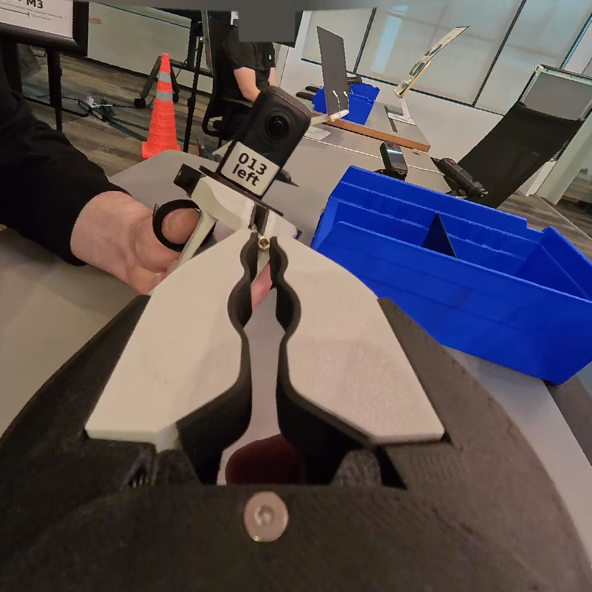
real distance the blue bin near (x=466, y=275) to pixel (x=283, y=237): 10.8 inches
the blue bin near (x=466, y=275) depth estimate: 13.6 inches
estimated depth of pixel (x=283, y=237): 4.7 inches
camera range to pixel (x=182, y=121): 134.0 inches
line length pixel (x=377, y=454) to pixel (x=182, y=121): 155.5 inches
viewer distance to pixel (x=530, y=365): 15.9 inches
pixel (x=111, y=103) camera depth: 132.4 inches
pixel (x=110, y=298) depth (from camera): 12.7 inches
